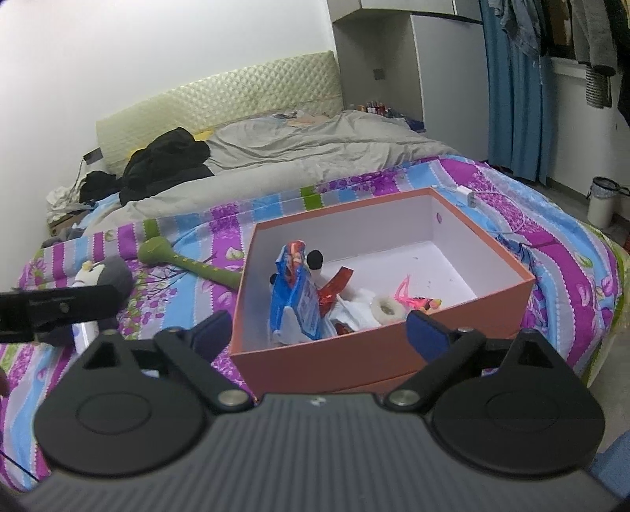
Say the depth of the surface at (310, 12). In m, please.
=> That's 1.682m.
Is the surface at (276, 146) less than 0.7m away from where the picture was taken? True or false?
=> false
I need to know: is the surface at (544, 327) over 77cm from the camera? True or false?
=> false
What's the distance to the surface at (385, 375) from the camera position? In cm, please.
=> 28.8cm or so.
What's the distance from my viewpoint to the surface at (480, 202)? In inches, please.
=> 24.9in.
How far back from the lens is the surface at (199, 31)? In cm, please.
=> Around 154.1cm.
